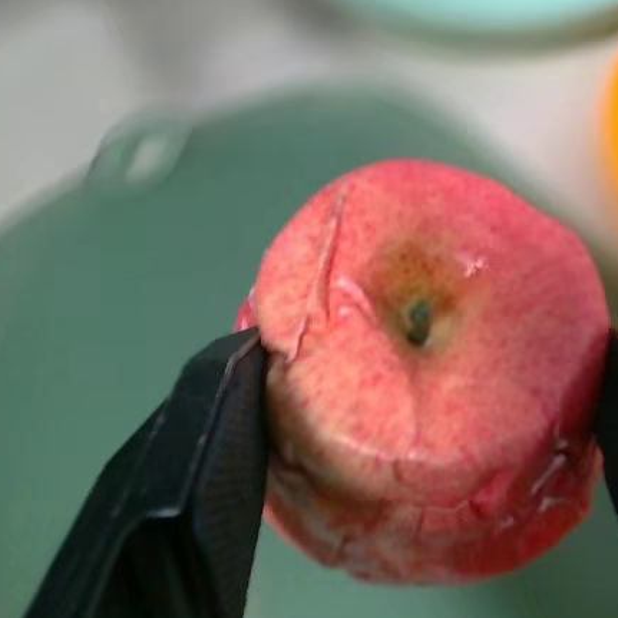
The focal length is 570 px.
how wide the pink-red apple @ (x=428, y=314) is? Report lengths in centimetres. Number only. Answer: 4.9
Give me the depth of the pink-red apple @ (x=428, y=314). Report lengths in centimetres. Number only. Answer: 8.8
